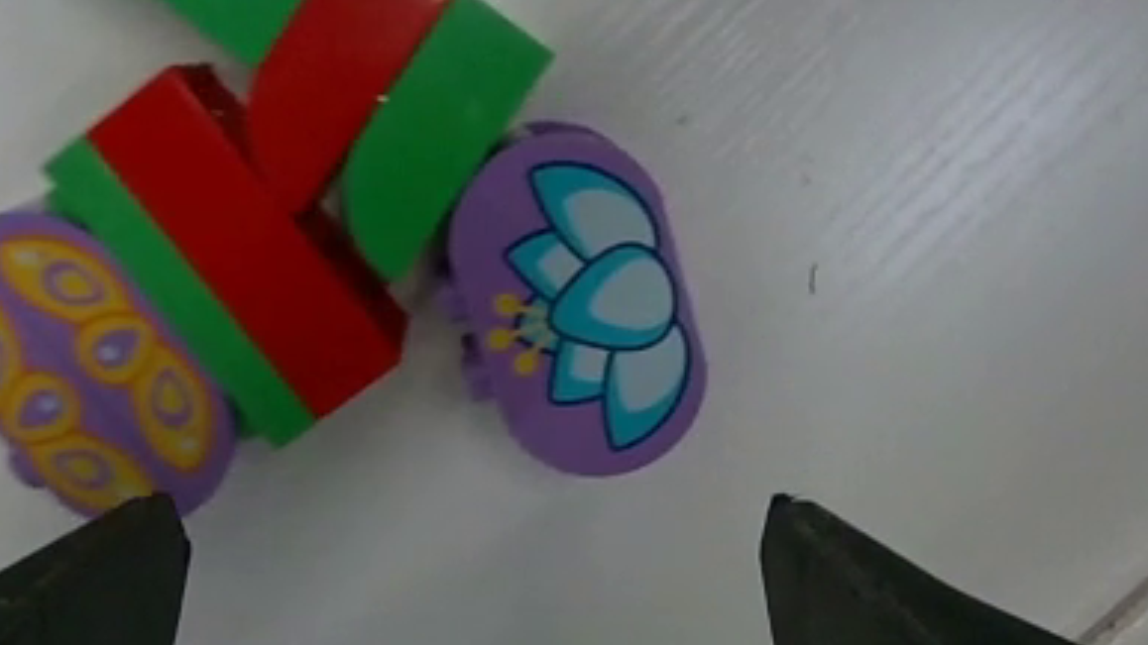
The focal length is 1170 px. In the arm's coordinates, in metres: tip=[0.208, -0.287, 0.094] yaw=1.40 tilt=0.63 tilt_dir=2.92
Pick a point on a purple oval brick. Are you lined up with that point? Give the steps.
Purple oval brick: at (563, 266)
Where the gripper would land if lowered vertically: (468, 395)
Gap right in the picture ≈ 0.016 m
Gap up in the picture ≈ 0.024 m
Picture right, in the arm's axes = (cos(yaw), sin(yaw)) = (cos(1.40), sin(1.40)) = (0.170, 0.985)
Picture up, in the arm's axes = (-sin(yaw), cos(yaw)) = (-0.985, 0.170)
Move = gap right × picture right + gap up × picture up = 0.016 × (0.170, 0.985) + 0.024 × (-0.985, 0.170) = (-0.021, 0.020) m
New position = tip + move = (0.208, -0.287) + (-0.021, 0.020) = (0.187, -0.267) m
Length of the move = √((-0.021)² + 0.020²) = 0.029 m
Lined up (within 0.02 m)? 0.029 ≥ 0.02, so no
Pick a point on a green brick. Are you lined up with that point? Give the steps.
Green brick: at (87, 191)
Where the gripper would land if lowered vertically: (468, 395)
Gap right in the picture ≈ -0.063 m
Gap up in the picture ≈ 0.038 m
Picture right, in the arm's axes = (cos(yaw), sin(yaw)) = (cos(1.40), sin(1.40)) = (0.170, 0.985)
Picture up, in the arm's axes = (-sin(yaw), cos(yaw)) = (-0.985, 0.170)
Move = gap right × picture right + gap up × picture up = -0.063 × (0.170, 0.985) + 0.038 × (-0.985, 0.170) = (-0.048, -0.056) m
New position = tip + move = (0.208, -0.287) + (-0.048, -0.056) = (0.160, -0.343) m
Length of the move = √((-0.048)² + (-0.056)²) = 0.074 m
Lined up (within 0.02 m)? 0.074 ≥ 0.02, so no
